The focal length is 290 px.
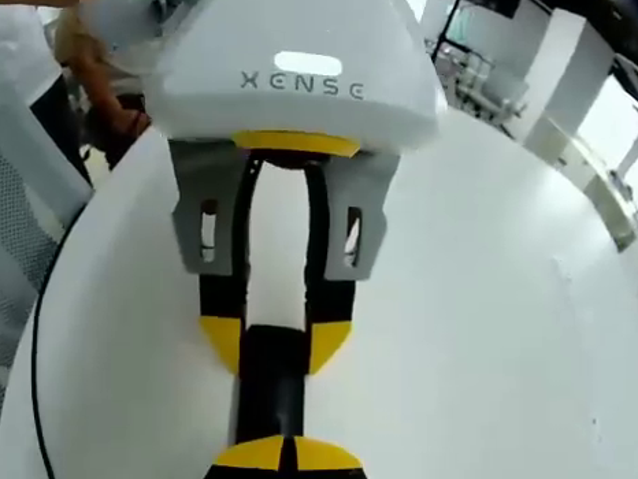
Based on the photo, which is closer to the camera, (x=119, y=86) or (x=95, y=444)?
(x=95, y=444)

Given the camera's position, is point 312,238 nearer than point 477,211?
Yes

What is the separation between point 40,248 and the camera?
16.9 centimetres

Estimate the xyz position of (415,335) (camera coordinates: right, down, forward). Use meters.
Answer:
(0.075, 0.070, 0.202)

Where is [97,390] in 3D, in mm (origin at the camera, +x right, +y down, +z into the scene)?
(-140, 91, 125)

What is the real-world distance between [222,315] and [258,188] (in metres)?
0.159

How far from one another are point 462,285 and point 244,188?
21.8cm

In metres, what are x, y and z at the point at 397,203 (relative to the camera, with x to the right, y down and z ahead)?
(0.082, -0.039, 0.294)

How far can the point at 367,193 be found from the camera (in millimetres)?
118

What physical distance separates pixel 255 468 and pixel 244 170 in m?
0.105

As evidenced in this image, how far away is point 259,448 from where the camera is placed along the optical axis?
0.078 metres

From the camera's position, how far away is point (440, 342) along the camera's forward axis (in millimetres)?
203

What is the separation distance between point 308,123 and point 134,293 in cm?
19.0

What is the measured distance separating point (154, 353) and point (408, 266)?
0.210 metres

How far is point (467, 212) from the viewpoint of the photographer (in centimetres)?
32.1

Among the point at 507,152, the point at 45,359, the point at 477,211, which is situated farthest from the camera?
the point at 507,152

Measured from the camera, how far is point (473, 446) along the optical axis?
0.155 meters

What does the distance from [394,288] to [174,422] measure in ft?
0.613

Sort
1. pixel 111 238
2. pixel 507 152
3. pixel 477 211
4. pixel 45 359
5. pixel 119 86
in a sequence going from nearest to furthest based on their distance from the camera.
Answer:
pixel 45 359 → pixel 111 238 → pixel 477 211 → pixel 507 152 → pixel 119 86

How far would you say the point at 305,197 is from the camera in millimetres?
266

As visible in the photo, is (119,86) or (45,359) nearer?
(45,359)

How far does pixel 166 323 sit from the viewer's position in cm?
16.6

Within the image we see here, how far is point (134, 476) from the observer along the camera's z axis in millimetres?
99
